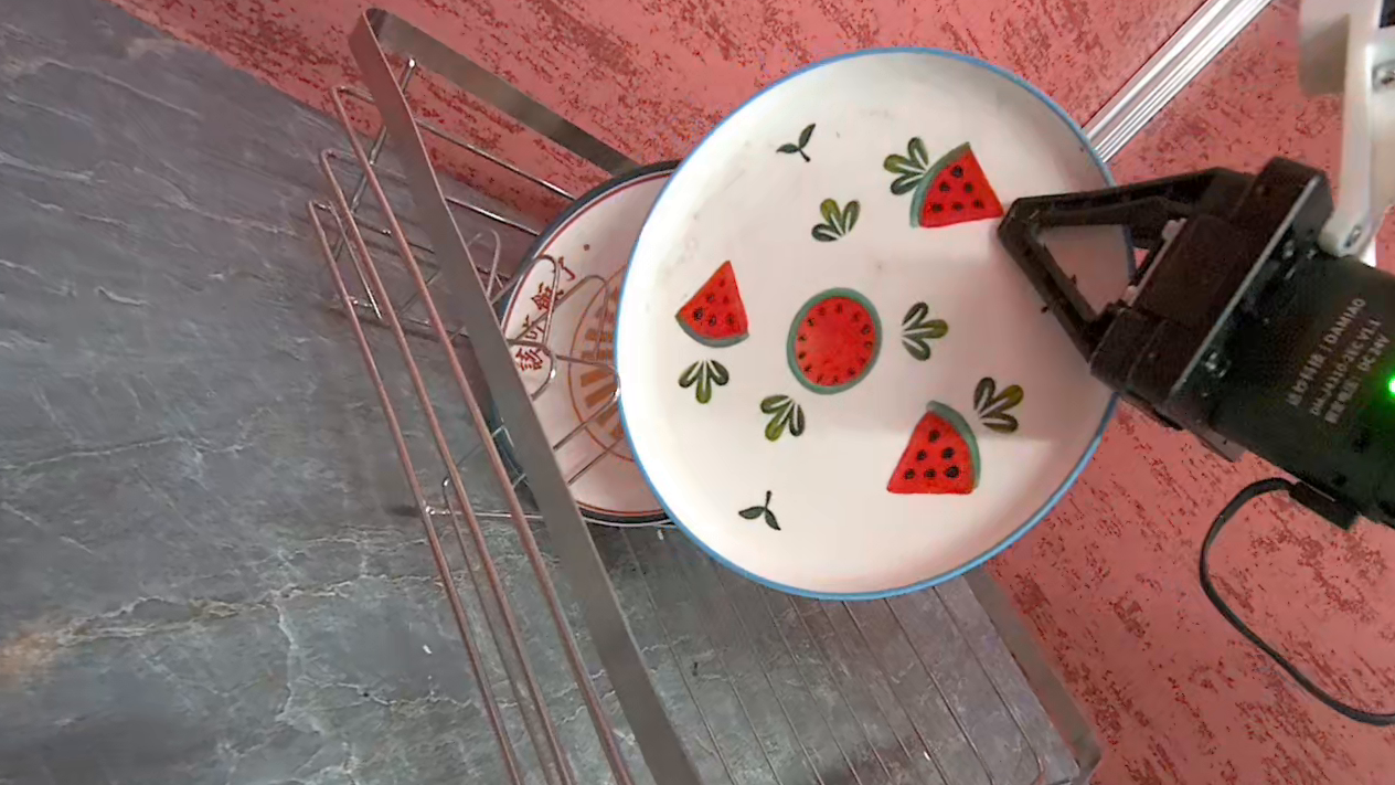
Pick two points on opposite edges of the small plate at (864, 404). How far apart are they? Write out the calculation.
True size ≈ 20.2 cm
Edges: (863, 52), (865, 597)
Size in pixels = √((865 - 863)² + (597 - 52)²) = 545 px
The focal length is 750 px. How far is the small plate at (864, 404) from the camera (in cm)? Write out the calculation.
Distance = focal length × true size / size in pixels = 750 × 20.2 / 545 = 27.8 cm
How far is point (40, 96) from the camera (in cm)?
30.7
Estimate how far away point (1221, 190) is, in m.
0.206
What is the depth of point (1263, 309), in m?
0.205
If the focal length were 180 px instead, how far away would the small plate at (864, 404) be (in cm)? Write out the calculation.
Distance = focal length × true size / size in pixels = 180 × 20.2 / 545 = 6.7 cm
